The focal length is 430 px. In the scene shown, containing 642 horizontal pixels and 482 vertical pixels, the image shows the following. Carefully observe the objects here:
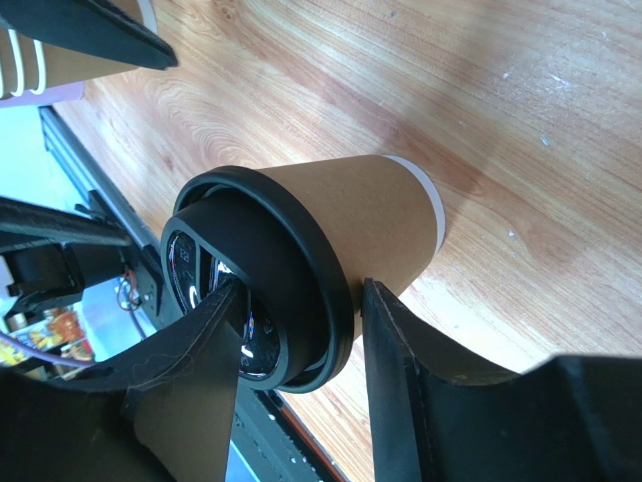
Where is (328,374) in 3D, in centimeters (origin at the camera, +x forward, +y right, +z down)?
(14.5, 0.2, 4.5)

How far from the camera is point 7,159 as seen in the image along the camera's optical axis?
2.243 feet

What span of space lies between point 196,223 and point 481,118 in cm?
12.0

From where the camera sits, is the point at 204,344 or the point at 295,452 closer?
the point at 204,344

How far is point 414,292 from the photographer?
0.231m

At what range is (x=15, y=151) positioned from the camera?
0.687m

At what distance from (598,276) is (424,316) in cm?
8.7

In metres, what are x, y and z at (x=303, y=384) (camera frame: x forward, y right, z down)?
(0.152, -0.006, 0.051)

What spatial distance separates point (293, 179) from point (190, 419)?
0.089 meters

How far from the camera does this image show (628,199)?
0.150 metres

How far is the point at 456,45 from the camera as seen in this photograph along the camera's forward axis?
0.174m

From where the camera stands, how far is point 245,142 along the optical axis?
29.9cm

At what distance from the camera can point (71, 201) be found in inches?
27.52

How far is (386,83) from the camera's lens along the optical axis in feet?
0.664

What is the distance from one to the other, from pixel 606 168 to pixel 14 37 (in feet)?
1.082

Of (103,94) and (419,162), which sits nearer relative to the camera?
(419,162)

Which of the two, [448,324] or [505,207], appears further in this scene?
[448,324]

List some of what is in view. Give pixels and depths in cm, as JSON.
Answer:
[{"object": "cup wall", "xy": [365, 219], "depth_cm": 15.5}]
